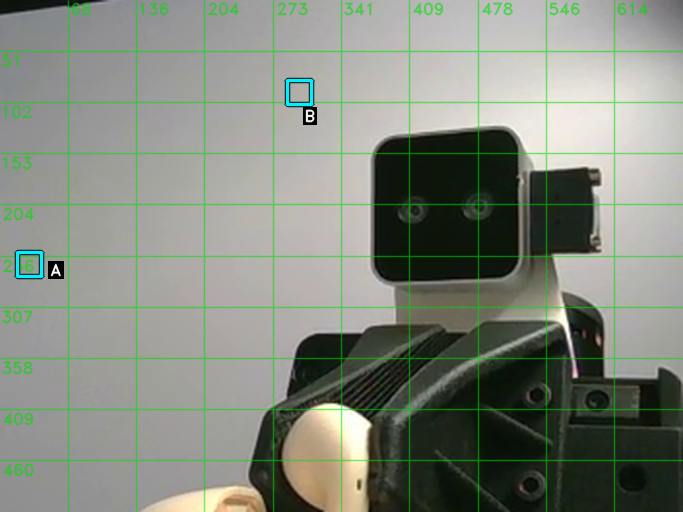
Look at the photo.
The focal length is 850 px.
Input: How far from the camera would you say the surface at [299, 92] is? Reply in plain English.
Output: The image puts the surface at [299, 92] at a depth of 80.5 cm.
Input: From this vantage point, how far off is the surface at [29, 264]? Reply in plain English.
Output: As far as I can tell, the surface at [29, 264] is 79.3 cm from the camera.
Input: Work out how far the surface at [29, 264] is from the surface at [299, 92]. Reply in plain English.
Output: In the real scene, the surface at [29, 264] and the surface at [299, 92] are separated by 29.9 cm, point to point.
